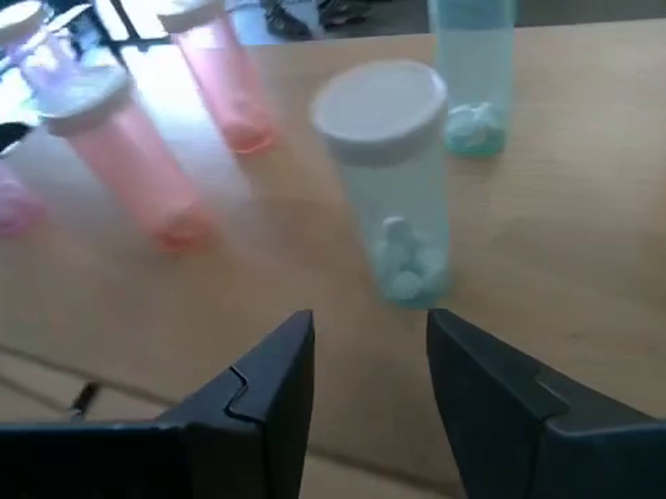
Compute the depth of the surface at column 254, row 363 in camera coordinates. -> 7.5 centimeters
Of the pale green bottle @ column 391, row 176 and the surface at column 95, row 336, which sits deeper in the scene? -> The surface at column 95, row 336
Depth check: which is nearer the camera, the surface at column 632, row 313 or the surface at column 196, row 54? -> The surface at column 632, row 313
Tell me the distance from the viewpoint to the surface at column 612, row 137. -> 15.2 centimeters
